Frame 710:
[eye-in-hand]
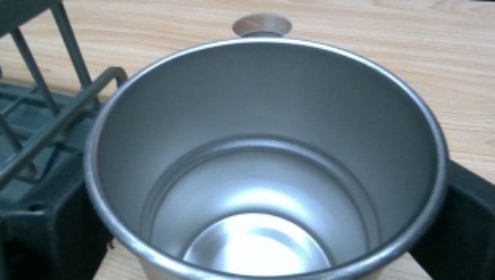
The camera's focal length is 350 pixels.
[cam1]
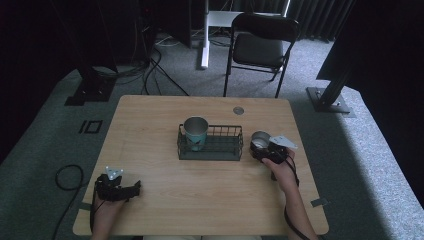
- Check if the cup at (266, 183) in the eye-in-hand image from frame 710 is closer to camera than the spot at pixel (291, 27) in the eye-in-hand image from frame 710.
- yes
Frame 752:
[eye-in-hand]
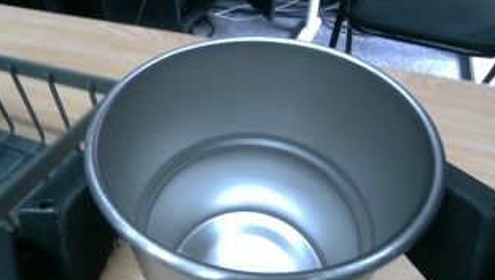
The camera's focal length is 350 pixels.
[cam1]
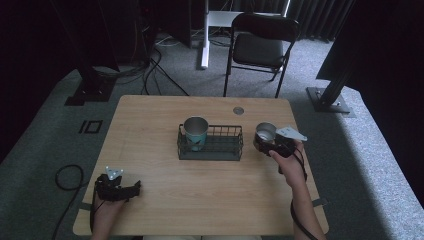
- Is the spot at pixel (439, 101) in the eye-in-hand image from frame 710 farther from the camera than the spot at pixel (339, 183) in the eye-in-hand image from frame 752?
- yes
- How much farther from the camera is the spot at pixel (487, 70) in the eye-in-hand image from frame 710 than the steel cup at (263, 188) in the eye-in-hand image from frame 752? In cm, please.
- 11.3 centimetres
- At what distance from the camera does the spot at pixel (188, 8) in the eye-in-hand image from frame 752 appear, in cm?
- 179.4 centimetres
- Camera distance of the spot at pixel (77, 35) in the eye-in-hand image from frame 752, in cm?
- 42.4 centimetres
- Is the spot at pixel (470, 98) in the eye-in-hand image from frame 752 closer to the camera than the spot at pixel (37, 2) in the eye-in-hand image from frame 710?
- no
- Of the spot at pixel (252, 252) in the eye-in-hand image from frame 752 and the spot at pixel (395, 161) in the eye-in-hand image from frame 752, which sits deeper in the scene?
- the spot at pixel (252, 252) in the eye-in-hand image from frame 752
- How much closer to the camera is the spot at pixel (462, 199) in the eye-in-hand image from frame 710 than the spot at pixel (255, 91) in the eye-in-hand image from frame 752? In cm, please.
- 3.5 centimetres
